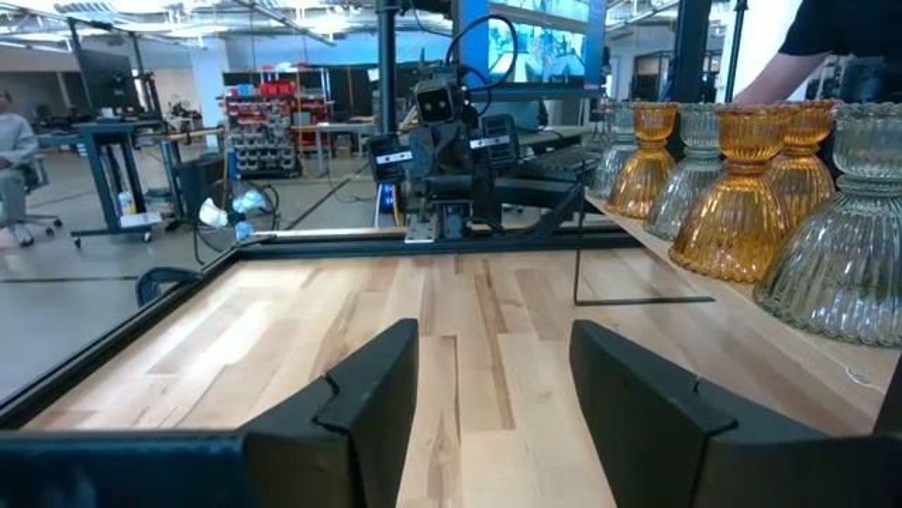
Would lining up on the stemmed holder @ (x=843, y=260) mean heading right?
Yes
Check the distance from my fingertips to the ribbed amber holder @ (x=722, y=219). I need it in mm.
Around 212 mm
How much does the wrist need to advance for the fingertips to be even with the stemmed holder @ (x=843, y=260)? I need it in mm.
Around 82 mm
